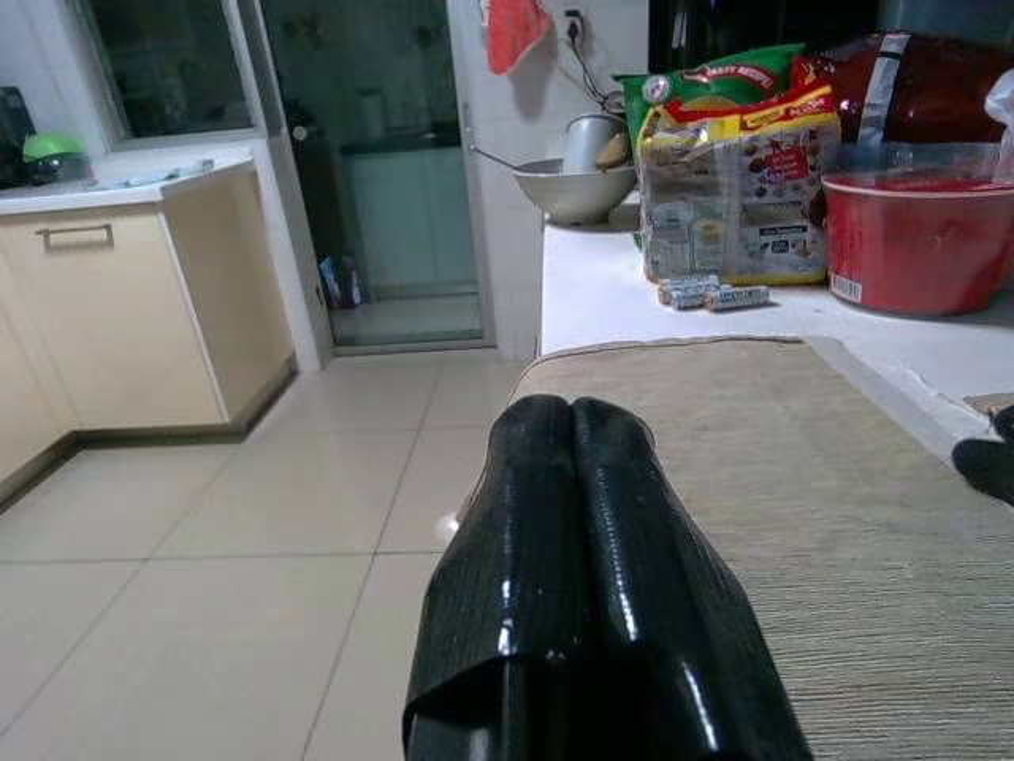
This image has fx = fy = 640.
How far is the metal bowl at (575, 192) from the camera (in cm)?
75.9
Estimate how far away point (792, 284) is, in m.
0.515
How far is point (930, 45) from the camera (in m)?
0.481
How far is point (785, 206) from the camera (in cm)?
48.7
